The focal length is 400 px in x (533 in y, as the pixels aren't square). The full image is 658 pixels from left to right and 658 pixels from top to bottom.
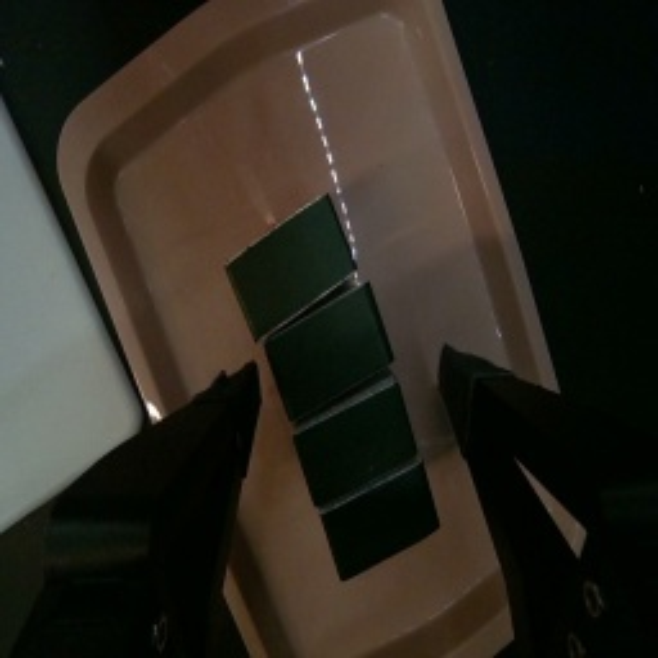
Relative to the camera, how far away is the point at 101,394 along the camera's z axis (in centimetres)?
16.5

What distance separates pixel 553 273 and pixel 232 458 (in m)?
0.15

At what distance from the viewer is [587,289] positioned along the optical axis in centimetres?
17.6

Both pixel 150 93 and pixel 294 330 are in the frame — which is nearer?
pixel 294 330

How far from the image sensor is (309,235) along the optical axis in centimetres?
12.6

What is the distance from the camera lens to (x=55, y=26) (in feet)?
0.52

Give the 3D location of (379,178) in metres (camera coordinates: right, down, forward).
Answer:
(0.020, -0.047, 0.166)

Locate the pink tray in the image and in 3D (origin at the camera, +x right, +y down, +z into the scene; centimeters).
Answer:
(155,155), at (-7.1, -5.3, 16.1)

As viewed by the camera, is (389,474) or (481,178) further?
(481,178)

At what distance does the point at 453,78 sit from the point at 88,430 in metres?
0.18

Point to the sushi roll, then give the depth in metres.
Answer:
(335, 348), 0.126 metres

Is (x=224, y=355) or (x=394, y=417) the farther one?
(x=224, y=355)

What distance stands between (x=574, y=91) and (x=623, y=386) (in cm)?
10.1

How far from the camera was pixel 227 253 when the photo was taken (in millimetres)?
165

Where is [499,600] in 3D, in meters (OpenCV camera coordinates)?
(0.073, 0.088, 0.173)

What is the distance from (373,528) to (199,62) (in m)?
0.14

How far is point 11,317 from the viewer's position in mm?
160

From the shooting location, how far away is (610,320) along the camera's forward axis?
7.01 inches

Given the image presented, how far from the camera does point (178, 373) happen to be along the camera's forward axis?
0.547 feet
